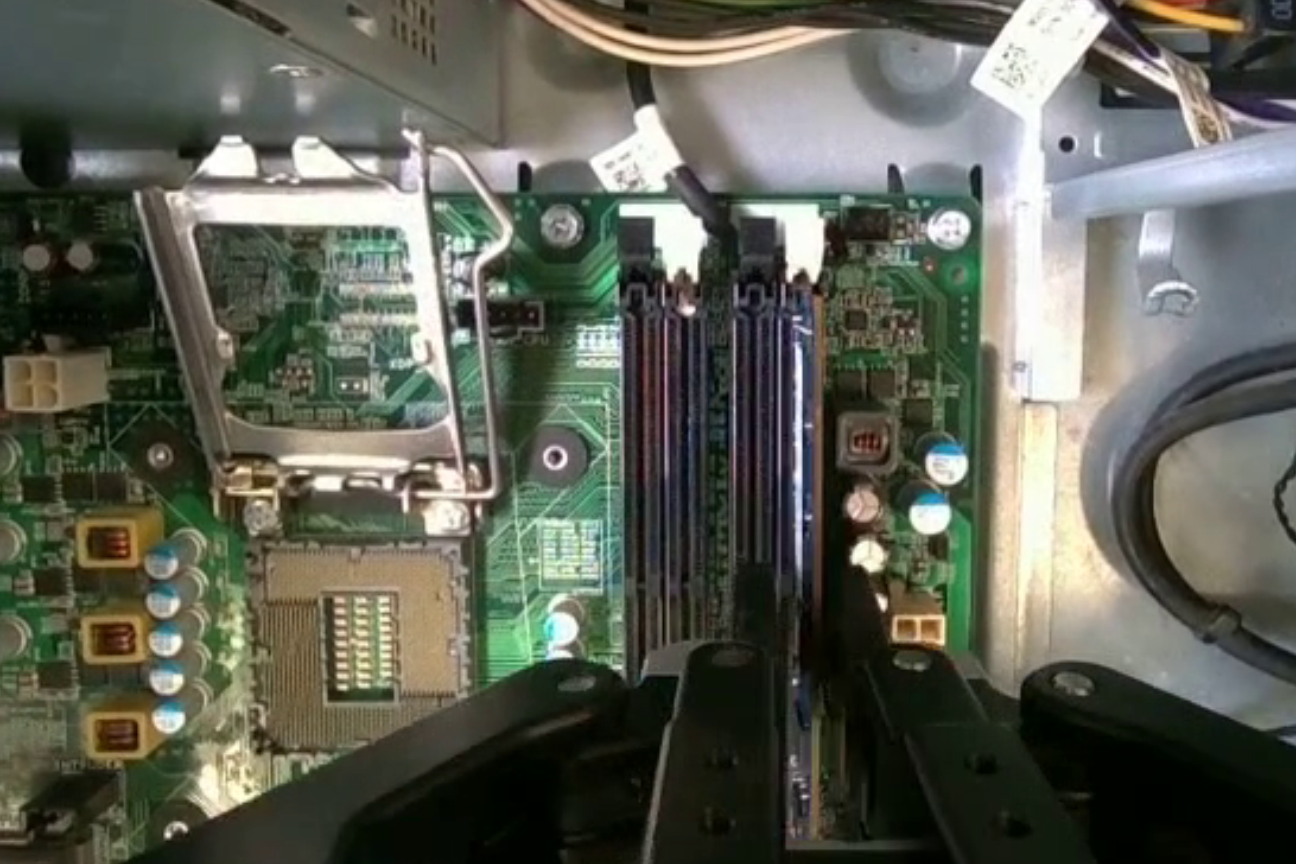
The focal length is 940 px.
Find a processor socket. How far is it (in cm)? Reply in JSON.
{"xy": [359, 639], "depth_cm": 17.9}
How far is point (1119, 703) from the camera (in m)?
0.10
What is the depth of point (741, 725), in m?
0.10
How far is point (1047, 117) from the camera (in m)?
0.18
